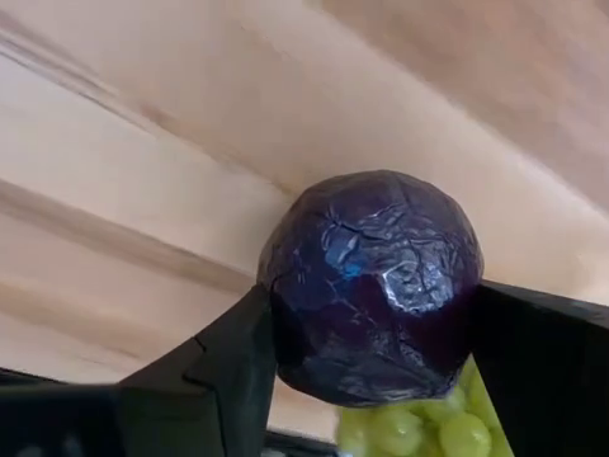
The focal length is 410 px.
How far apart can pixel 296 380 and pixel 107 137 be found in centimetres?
8.5

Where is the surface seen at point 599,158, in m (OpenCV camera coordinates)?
(0.101, -0.024, 0.134)

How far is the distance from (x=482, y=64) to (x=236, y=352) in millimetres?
101

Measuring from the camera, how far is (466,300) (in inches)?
3.56

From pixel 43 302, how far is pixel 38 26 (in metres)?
0.098

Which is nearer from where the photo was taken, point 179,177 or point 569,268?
point 179,177

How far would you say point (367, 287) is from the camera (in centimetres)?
8.4

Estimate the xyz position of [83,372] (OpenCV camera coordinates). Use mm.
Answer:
(-95, 62, 182)

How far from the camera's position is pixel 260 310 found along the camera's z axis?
0.087 m

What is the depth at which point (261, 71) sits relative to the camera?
0.111 m

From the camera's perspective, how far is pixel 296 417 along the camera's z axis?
0.700 ft

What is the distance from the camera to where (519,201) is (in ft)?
0.467

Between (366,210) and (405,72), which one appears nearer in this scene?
(366,210)

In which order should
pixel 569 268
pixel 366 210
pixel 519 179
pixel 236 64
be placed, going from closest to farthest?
1. pixel 366 210
2. pixel 236 64
3. pixel 519 179
4. pixel 569 268

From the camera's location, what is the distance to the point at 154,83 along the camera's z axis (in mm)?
111

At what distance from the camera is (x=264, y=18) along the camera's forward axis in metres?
0.104

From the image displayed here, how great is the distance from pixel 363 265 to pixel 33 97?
0.319 ft

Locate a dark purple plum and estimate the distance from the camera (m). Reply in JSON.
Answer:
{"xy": [369, 286], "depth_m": 0.083}
